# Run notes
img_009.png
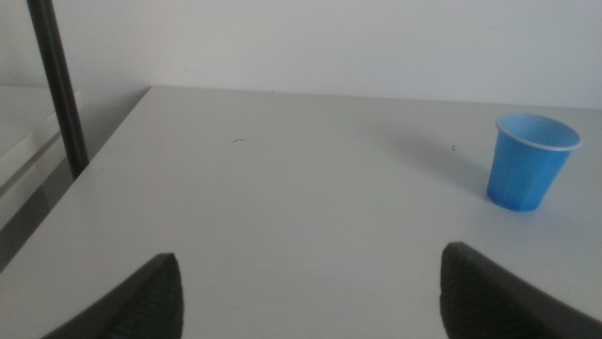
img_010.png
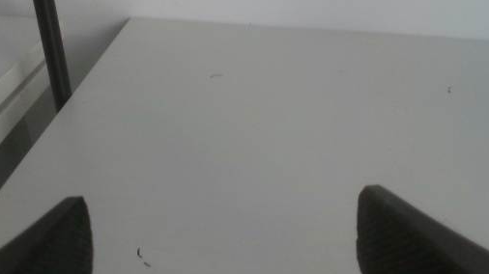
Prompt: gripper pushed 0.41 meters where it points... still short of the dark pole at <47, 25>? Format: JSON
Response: {"result": false}

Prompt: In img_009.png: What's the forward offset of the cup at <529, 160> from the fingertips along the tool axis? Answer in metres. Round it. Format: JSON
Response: {"result_m": 0.25}

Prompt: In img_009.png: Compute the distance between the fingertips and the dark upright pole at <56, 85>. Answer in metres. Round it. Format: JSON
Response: {"result_m": 0.36}

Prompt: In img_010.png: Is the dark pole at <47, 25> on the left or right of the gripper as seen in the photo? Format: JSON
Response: {"result": "left"}

